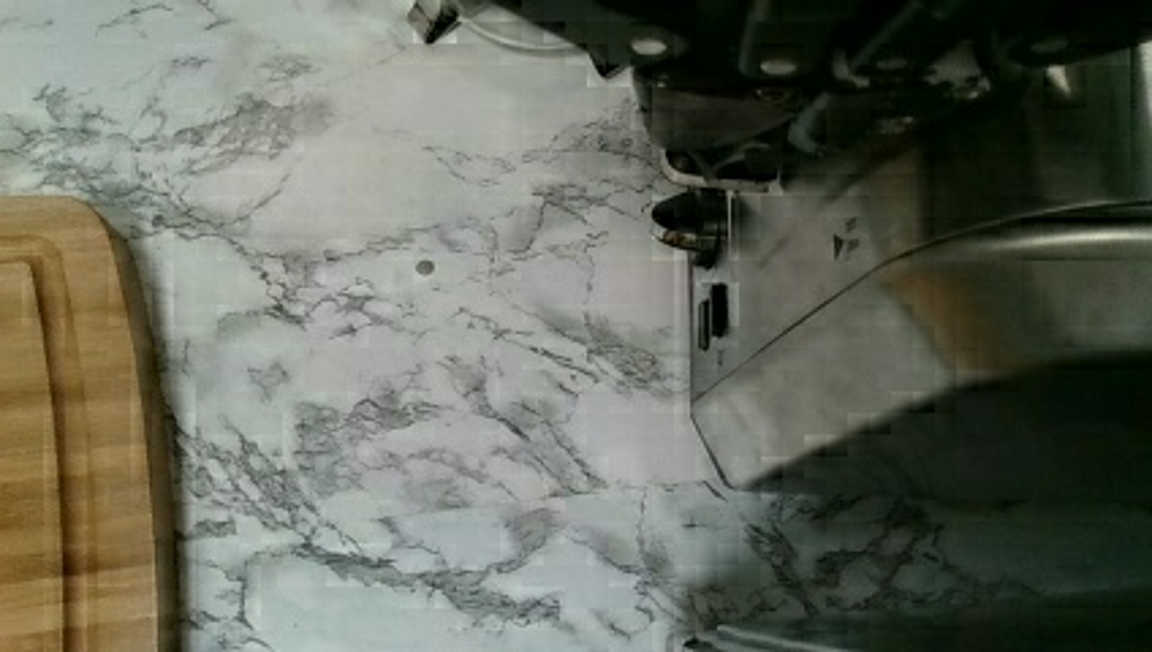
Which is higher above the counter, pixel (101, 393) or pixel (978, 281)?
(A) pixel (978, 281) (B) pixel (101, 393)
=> (A)
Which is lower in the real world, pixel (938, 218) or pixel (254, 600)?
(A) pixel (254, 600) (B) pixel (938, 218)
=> (A)
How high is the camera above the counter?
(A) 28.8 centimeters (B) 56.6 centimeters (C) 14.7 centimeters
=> (A)
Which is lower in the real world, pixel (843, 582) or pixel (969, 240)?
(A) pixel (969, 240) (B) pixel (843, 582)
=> (B)
